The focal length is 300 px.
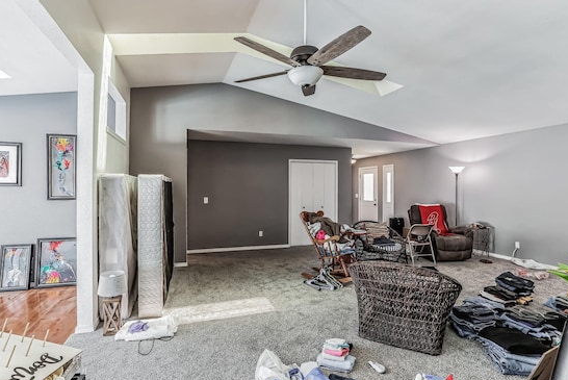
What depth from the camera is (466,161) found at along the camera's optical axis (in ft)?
20.5

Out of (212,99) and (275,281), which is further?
(212,99)

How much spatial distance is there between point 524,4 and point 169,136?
465 centimetres

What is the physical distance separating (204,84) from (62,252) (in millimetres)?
3334

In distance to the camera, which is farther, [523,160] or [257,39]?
[523,160]

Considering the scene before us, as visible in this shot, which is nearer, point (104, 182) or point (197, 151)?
point (104, 182)

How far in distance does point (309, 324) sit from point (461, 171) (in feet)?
16.6

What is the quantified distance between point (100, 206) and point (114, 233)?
298 mm

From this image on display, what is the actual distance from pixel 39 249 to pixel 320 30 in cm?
445

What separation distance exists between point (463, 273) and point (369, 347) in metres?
2.93

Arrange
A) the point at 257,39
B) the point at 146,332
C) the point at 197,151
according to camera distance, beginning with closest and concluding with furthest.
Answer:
the point at 146,332 → the point at 257,39 → the point at 197,151

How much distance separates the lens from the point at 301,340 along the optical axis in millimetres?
2557

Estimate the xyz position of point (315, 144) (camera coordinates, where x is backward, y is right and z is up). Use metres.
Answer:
(-6.83, 0.72, 1.03)

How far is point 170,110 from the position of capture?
500 centimetres

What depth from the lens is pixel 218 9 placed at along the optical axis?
314 centimetres

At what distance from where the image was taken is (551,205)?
4817mm

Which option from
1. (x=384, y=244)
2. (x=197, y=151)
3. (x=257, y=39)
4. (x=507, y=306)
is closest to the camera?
(x=507, y=306)

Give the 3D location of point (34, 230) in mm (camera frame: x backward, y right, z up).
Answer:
(-3902, -3284, -537)

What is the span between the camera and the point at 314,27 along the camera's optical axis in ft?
10.8

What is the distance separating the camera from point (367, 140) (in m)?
6.26

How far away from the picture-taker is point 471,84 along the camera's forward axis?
3967mm

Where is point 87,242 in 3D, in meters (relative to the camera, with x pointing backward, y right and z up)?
(-2.71, -1.79, -0.48)

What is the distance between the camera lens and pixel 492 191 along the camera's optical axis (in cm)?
572
